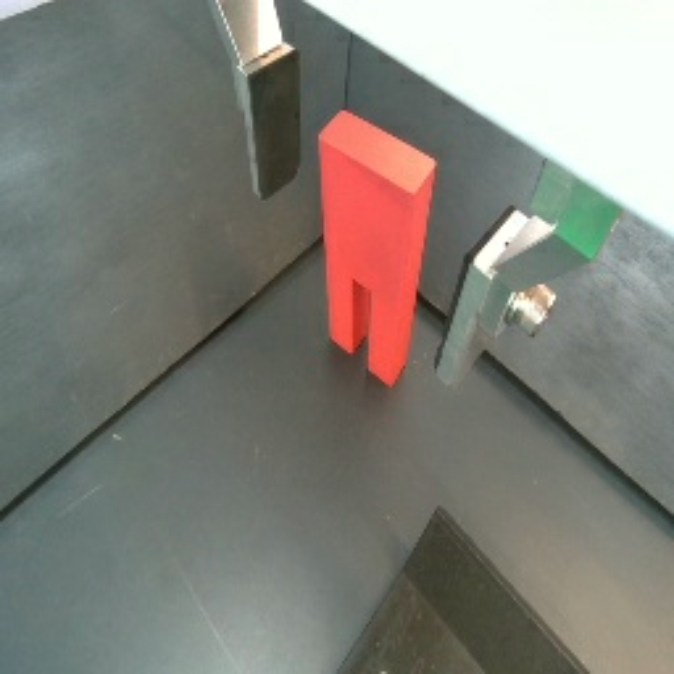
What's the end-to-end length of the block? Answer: 0.148 m
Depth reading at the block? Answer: 0.227 m
